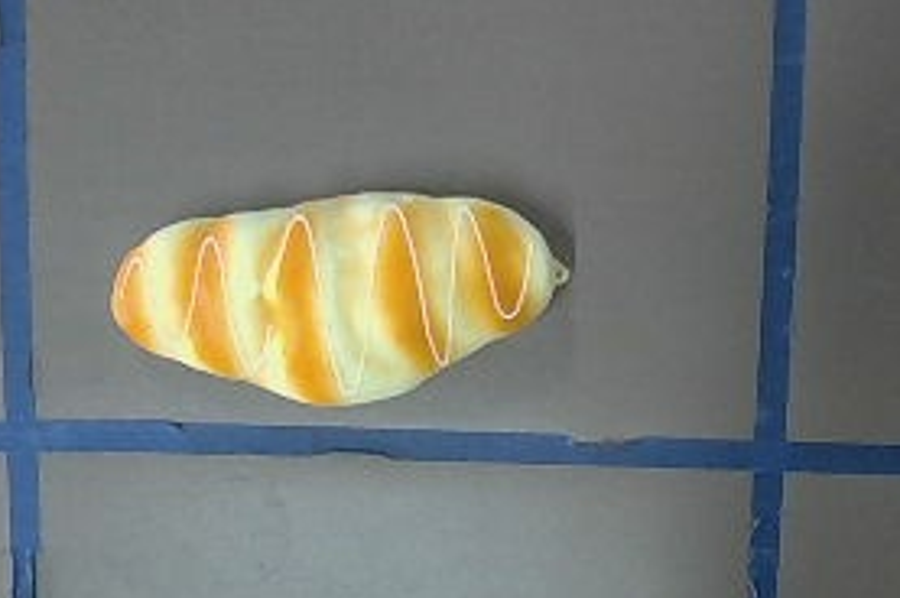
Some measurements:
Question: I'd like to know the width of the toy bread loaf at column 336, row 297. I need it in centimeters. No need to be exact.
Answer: 6 centimeters.

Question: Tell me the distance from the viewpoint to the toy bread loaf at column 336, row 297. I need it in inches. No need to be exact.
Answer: 17 inches.

